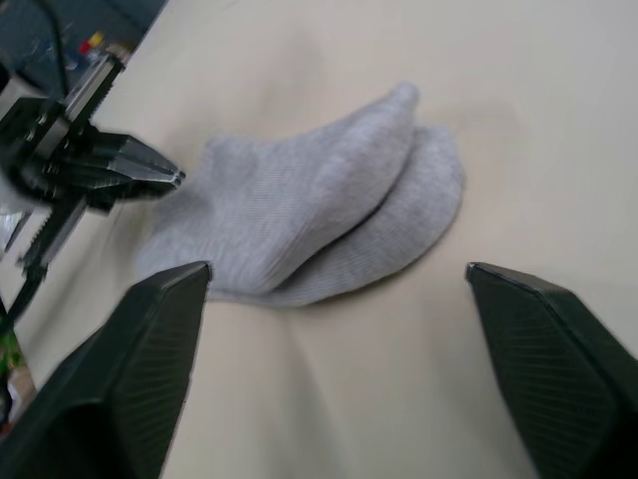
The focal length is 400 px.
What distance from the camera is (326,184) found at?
0.413 ft

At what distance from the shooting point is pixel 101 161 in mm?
200

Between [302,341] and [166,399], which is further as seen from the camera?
[302,341]

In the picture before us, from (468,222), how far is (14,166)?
21.5 cm

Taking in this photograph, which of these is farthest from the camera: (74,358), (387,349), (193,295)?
(387,349)

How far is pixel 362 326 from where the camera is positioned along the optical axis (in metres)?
0.131

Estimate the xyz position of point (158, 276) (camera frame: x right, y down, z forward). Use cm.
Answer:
(-3.4, 0.8, 8.3)

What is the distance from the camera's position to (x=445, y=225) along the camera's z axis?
0.125 meters

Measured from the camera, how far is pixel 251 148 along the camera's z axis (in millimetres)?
222

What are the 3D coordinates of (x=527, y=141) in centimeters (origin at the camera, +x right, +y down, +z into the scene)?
(6.5, -3.1, 12.0)

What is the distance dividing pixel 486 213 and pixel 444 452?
6.7 cm

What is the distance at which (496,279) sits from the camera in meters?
0.087

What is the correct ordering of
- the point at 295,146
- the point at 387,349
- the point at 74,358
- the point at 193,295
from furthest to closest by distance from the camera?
the point at 295,146 > the point at 387,349 > the point at 193,295 > the point at 74,358

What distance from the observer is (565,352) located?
6.3cm

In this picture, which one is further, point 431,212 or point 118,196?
point 118,196

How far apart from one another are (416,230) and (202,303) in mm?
70

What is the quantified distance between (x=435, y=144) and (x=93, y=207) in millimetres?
202

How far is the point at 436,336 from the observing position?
11.2 centimetres

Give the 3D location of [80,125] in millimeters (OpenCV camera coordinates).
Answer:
(-131, -63, 214)

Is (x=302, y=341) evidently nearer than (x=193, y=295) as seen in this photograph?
No

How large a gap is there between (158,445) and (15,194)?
20.0cm

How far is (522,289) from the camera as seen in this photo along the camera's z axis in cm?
7.6

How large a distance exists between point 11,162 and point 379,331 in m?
0.197
